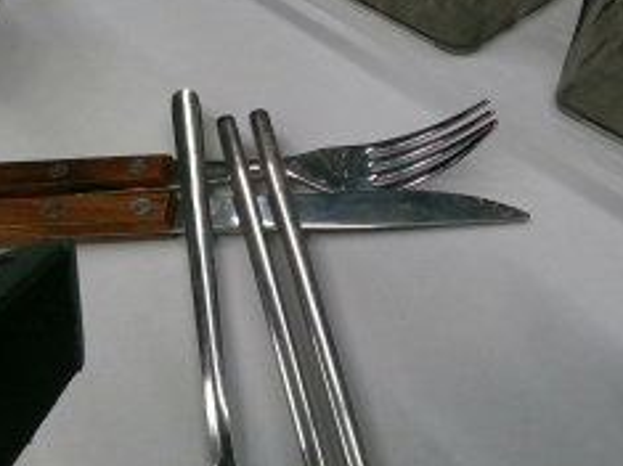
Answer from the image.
Does the point at (x=327, y=141) fall at a range of less than 10cm from the camera? True or false?
Answer: false
the depth at the point at (x=552, y=305), in centimeters?
Answer: about 15.7cm
Depth estimate for the point at (x=314, y=181), please. [centimeters]
Answer: about 18.3cm
Range to the point at (x=112, y=263), in centimeters?
Answer: about 17.1cm
From this vantage point, how far off is the point at (x=369, y=300), in centimeters?
Answer: about 16.1cm
what is distance of the point at (x=107, y=247) to the camera
[centimeters]
Answer: about 17.5cm
what's the real distance the point at (x=327, y=141) to the point at (x=552, y=305)
[centimeters]
Answer: about 8.9cm
